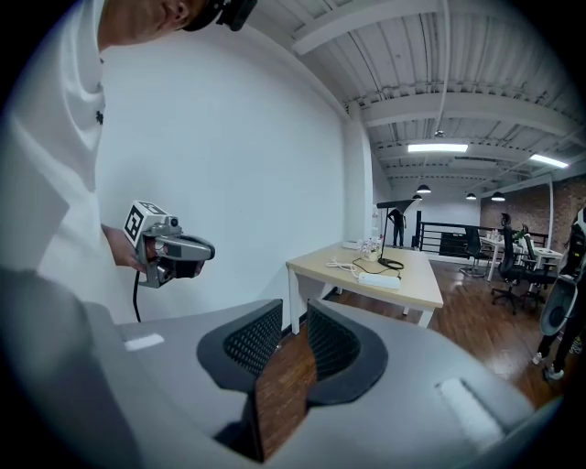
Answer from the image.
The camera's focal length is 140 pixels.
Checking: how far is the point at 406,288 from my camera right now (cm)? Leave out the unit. 57.6
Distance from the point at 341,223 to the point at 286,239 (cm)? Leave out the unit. 103.1
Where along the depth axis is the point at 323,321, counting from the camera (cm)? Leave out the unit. 8.5
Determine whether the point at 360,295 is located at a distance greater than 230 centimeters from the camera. No.
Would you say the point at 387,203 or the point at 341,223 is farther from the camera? point at 341,223
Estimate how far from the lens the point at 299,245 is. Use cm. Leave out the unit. 117.0
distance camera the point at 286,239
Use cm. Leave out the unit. 104.3
